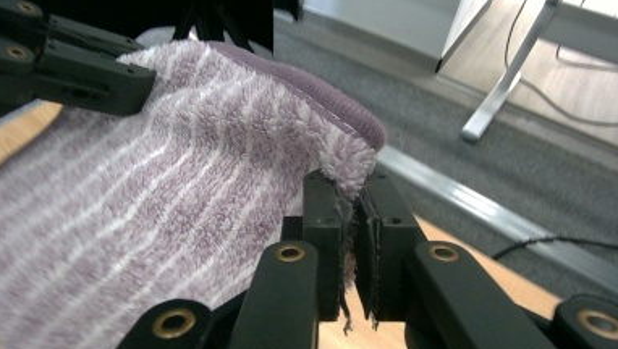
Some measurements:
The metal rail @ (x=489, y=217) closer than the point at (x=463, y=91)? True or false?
true
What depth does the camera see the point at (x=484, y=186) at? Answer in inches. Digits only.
47.7
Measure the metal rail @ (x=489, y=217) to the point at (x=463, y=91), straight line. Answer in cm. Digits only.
63.5
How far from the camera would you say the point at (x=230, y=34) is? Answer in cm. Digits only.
138.4
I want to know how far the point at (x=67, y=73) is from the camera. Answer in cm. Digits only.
12.0
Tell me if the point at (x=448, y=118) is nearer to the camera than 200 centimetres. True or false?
true
